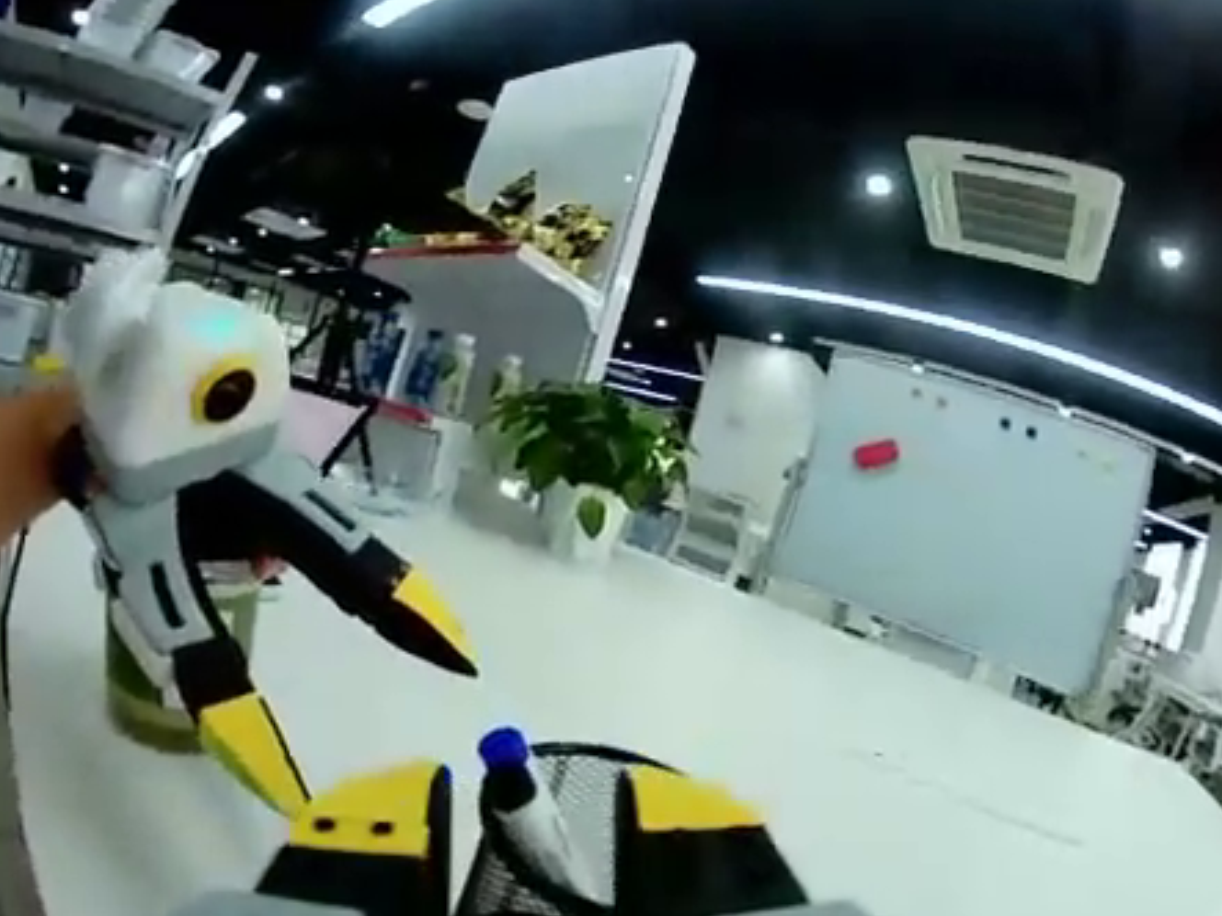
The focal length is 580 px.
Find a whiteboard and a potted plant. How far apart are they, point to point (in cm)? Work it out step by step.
Whiteboard: pixel (991, 539), depth ≈ 101.7 cm
Potted plant: pixel (605, 456), depth ≈ 93.6 cm
Difference in the image plane ≈ 91.9 cm
Depth difference = 101.7 - 93.6 = 8.1 cm
Straight-line distance = √(difference in the image plane² + depth difference²) = √(91.9² + 8.1²) = 92.3 cm
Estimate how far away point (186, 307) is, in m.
0.16
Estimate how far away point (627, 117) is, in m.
1.29
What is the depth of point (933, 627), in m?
1.09
